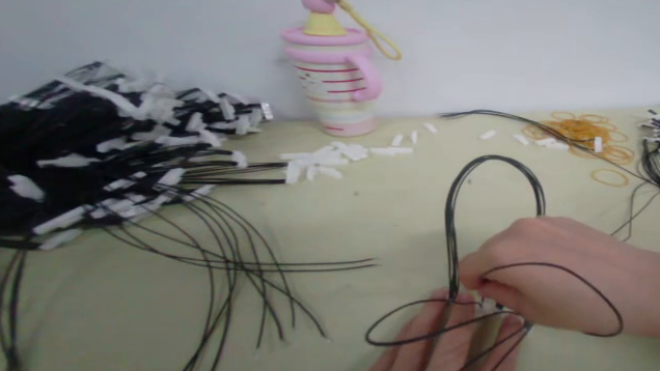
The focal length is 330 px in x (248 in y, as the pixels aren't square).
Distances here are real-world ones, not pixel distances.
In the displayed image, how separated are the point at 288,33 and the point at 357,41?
73 mm

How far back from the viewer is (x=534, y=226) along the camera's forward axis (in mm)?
150

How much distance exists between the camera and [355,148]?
17.75 inches

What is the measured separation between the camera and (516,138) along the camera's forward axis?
414 mm

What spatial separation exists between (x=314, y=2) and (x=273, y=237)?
1.051 feet

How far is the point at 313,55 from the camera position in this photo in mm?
406

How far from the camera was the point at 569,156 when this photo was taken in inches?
13.89

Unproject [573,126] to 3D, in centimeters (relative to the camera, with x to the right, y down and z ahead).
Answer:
(35.7, -12.0, 41.8)

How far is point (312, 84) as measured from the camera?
434 millimetres

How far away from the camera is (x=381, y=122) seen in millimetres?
508

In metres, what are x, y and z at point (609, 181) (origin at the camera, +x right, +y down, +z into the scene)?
(0.306, 0.001, 0.299)

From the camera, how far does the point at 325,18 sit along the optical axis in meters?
0.39

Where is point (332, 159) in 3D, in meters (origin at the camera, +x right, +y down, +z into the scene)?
(0.002, -0.041, 0.436)

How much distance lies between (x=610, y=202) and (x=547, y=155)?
0.408 ft

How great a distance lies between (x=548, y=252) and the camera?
13.5cm

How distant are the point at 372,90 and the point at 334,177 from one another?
13.8 cm
